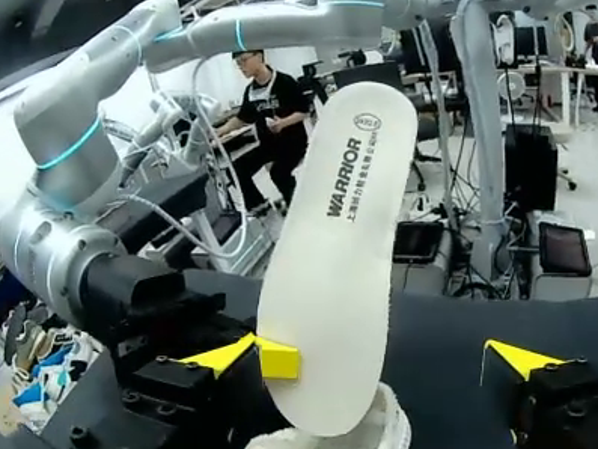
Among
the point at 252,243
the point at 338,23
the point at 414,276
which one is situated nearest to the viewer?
the point at 338,23

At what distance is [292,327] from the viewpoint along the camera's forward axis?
19.5 cm

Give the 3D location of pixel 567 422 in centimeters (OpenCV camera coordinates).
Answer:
(5.1, 4.1, 3.7)

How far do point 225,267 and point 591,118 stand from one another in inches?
178.27

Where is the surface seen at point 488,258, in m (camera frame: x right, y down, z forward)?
(0.724, 0.131, 1.067)

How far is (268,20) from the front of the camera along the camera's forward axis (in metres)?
0.476

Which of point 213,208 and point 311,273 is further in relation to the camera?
point 213,208

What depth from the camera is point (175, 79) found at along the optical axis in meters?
3.983

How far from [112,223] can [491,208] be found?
55.62 inches

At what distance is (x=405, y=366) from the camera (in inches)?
11.69

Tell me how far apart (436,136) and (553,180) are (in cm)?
120.0

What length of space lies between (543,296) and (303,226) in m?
1.066

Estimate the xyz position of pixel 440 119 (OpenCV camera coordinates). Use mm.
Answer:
(472, -369, 977)

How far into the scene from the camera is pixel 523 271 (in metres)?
0.997

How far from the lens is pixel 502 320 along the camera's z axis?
0.294 m

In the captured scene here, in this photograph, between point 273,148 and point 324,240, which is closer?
point 324,240

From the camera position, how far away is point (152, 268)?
24.2 cm

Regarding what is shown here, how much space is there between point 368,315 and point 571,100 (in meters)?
4.458

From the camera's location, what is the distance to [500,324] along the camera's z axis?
29.0 centimetres

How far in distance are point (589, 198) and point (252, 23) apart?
2254 mm

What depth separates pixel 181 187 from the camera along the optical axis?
132.8 centimetres

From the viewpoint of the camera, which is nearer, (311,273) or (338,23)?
(311,273)

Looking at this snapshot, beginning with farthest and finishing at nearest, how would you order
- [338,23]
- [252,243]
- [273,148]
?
[273,148]
[252,243]
[338,23]
